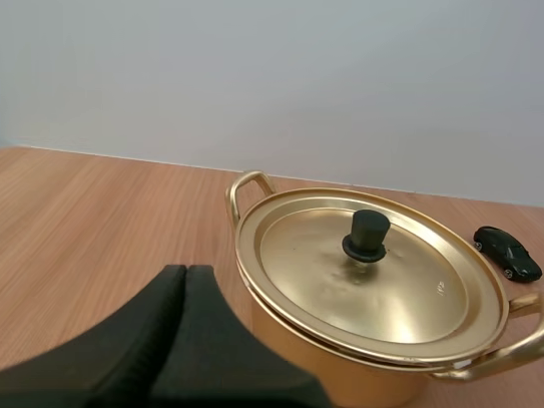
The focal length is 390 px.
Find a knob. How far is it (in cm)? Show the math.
Position in the image: (367, 235)
Opposite edges: (358, 259), (378, 211)
Apparent size = √((378 − 358)² + (259 − 211)²) = 52 px
Physical size ≈ 3.4 cm
Depth = focal length × physical size ÷ apparent size = 390 × 3.4 ÷ 52 = 25.5 cm
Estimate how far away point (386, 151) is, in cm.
47.5
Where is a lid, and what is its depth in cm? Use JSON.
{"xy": [404, 290], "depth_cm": 23.2}
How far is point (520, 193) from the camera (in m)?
0.484
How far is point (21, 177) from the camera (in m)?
0.449
